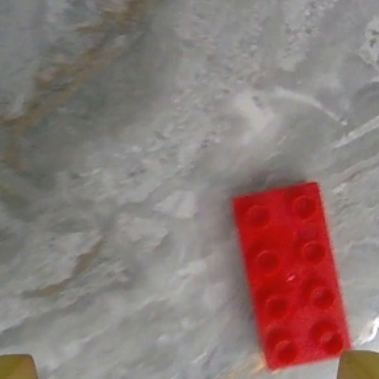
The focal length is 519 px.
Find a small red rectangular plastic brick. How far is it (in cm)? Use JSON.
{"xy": [290, 277], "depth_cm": 18.2}
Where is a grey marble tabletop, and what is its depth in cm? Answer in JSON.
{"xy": [13, 108], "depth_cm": 20.6}
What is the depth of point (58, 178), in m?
0.21
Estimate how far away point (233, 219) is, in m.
0.20
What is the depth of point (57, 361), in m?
0.21
